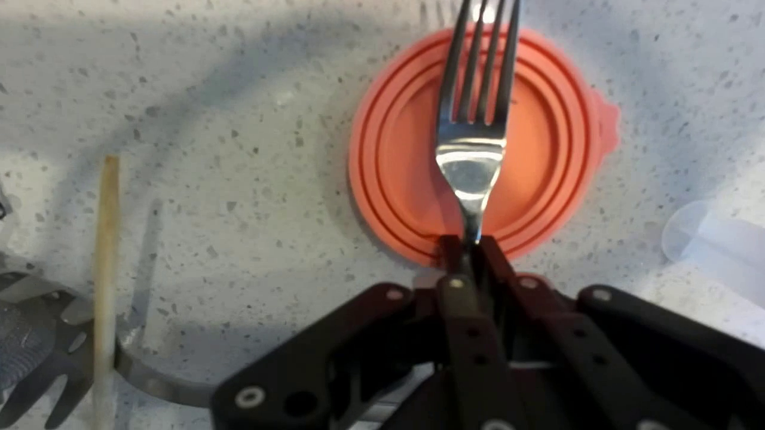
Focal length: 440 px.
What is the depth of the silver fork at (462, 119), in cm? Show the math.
Real size ≈ 2.5 cm
Edges: (437, 117), (506, 125)
Size in the image = √((506 − 437)² + (125 − 117)²) = 69 px
Depth = focal length × real size ÷ size in the image = 440 × 2.5 ÷ 69 = 15.9 cm
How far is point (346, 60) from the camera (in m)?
0.156
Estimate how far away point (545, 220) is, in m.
0.177
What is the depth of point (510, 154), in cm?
17.1
